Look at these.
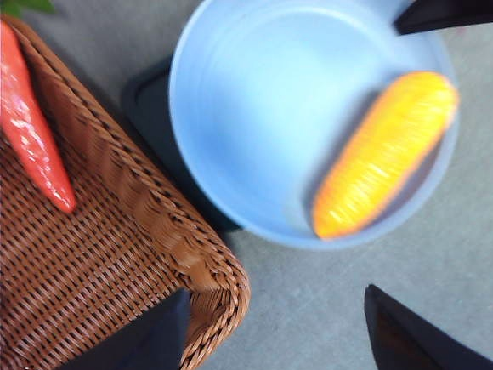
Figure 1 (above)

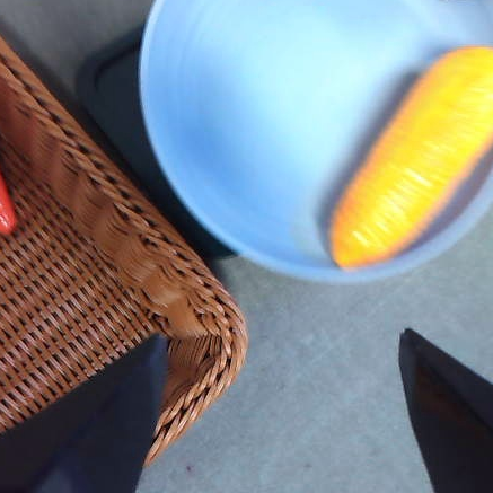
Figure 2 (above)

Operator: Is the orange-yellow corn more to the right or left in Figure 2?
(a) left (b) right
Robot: b
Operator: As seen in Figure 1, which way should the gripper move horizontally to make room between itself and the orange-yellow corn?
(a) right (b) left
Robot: b
